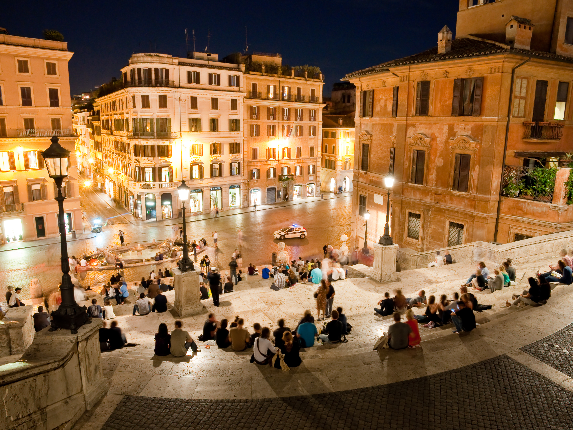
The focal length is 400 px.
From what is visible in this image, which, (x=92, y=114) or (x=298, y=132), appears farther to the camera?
(x=92, y=114)

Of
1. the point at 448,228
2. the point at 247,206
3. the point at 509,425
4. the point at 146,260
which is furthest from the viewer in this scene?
the point at 247,206

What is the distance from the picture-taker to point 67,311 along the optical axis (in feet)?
22.3

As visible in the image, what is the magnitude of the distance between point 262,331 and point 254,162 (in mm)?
41311

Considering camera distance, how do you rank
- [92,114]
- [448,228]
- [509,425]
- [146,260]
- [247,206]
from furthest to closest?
[92,114] > [247,206] > [146,260] > [448,228] > [509,425]

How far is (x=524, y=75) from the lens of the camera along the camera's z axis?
19.2 metres

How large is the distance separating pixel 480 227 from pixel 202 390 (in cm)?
1698

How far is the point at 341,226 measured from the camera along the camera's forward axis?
39119 mm

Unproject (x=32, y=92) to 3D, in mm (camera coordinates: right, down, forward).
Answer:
(-20889, -10026, 33800)

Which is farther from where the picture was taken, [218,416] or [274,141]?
[274,141]

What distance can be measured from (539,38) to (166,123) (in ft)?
107

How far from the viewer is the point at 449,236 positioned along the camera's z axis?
2174 cm

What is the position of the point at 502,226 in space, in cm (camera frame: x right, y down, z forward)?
(1084, 58, 2002)

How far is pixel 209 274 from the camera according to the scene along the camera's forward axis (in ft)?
49.8

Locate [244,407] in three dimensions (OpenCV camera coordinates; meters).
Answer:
(-0.76, 3.49, 7.36)

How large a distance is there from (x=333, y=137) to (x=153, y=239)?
32.4m

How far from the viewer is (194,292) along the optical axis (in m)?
13.3

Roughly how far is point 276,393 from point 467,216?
16.4m

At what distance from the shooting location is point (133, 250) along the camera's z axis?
31.4 meters

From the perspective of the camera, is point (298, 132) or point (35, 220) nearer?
point (35, 220)

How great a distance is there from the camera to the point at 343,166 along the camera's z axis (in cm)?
5929

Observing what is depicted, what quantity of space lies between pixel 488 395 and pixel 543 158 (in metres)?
17.3

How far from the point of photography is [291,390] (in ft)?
25.8
